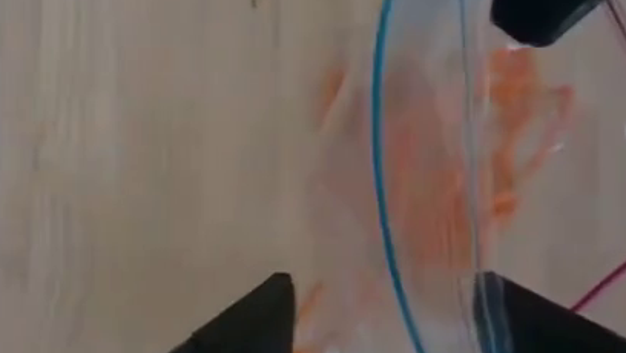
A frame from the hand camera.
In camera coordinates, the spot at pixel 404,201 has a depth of 297 millimeters.
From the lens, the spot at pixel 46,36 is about 282 millimeters away.
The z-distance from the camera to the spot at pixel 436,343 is 289 millimeters.
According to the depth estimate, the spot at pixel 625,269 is 315 millimeters from the camera.
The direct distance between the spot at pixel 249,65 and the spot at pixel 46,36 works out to 109 millimeters.
